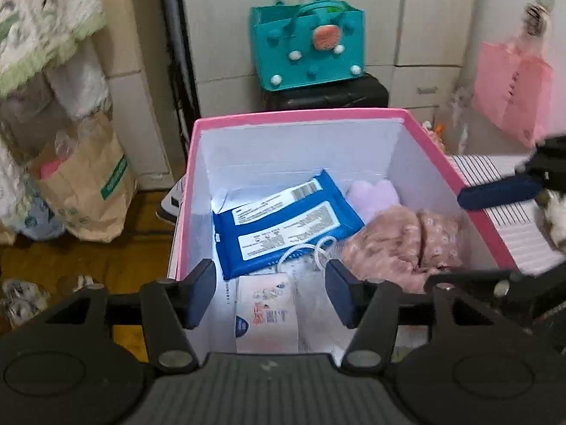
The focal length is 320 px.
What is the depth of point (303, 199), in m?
0.30
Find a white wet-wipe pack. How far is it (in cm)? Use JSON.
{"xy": [266, 315], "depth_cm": 20.6}
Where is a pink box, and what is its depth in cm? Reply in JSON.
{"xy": [299, 117], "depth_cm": 27.8}
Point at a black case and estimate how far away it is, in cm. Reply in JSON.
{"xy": [329, 96], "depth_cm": 80.1}
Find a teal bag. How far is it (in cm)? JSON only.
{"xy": [307, 46], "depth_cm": 73.2}
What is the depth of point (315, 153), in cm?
30.4
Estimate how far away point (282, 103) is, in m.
0.80
